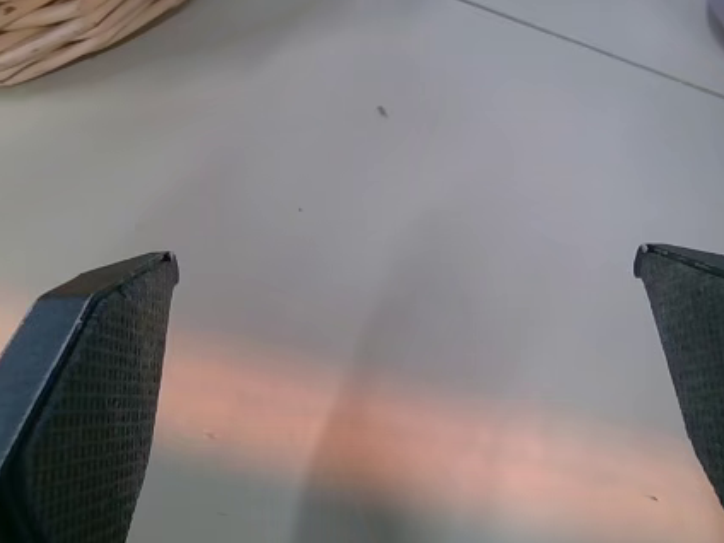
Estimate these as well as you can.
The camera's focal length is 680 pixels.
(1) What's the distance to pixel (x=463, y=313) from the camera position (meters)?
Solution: 0.169 meters
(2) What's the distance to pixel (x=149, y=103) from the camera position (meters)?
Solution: 0.202 meters
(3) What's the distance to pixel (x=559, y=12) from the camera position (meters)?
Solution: 0.266 meters
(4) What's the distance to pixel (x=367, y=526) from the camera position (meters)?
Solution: 0.133 meters
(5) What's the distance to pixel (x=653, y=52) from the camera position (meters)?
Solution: 0.257 meters
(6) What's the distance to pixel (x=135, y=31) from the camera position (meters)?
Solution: 0.223 meters
